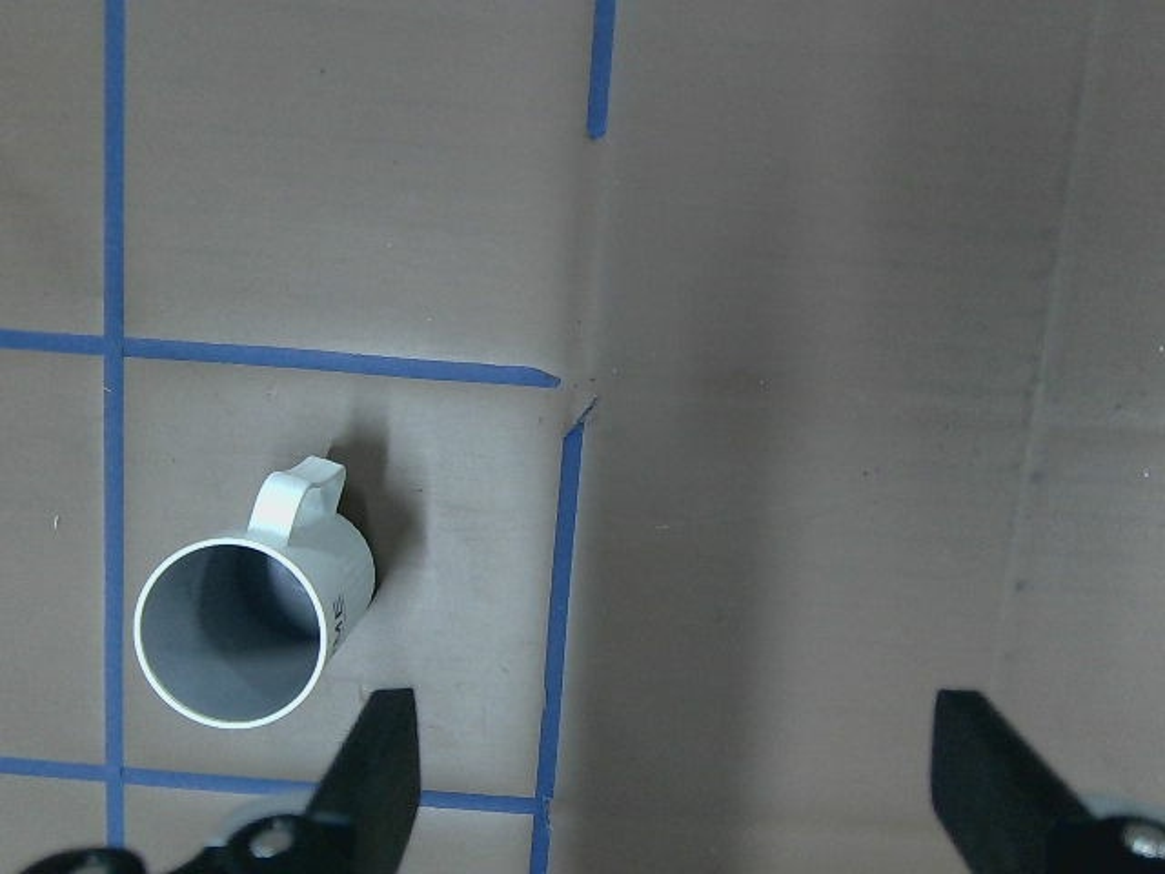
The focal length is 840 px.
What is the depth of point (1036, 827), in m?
0.111
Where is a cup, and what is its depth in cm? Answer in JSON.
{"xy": [244, 614], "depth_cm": 44.4}
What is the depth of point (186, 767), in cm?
46.6
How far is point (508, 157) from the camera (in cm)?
42.0
